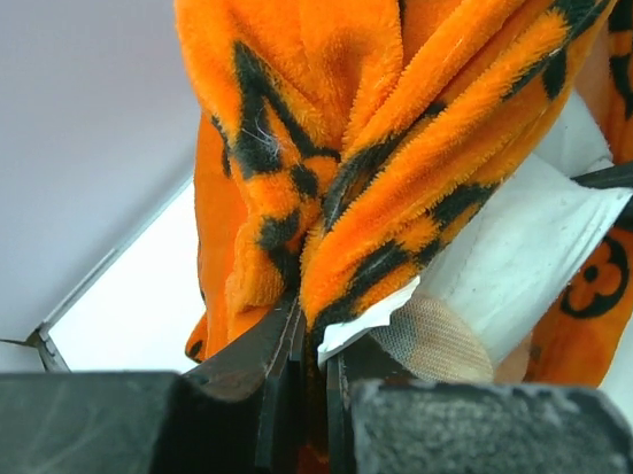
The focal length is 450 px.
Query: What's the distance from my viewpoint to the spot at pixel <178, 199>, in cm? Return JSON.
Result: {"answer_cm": 75.8}
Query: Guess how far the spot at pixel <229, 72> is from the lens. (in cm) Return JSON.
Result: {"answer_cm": 11.8}
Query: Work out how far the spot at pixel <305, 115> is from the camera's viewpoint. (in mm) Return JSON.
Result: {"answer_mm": 124}
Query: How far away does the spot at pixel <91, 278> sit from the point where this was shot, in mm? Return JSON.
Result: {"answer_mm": 754}
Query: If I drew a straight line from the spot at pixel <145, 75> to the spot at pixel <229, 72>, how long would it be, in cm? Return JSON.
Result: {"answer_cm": 57.5}
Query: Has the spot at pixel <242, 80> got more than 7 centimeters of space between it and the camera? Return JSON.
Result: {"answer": true}
